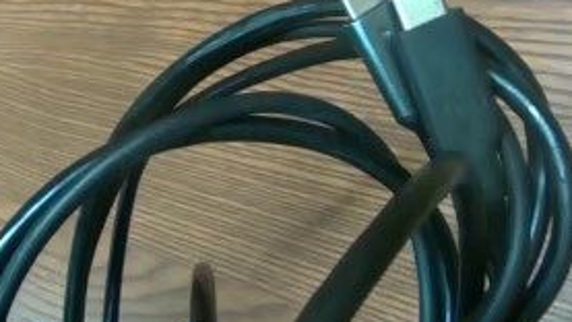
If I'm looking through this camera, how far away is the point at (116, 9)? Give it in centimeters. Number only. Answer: 41.6
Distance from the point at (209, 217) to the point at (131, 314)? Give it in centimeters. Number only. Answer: 7.7
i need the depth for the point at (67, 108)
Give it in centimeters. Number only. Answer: 42.9
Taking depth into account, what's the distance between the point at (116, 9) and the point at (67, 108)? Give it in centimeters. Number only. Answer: 7.2
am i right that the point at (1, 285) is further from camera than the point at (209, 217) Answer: No.
